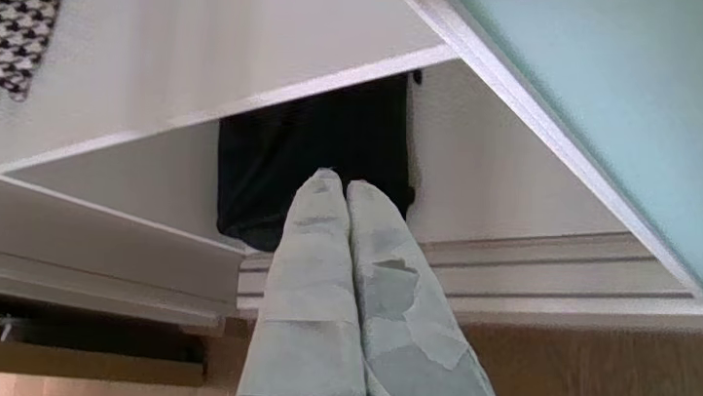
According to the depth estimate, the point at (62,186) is 771 mm from the camera.
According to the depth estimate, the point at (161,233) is 930 mm from the camera.
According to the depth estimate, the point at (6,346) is 816 mm from the camera.
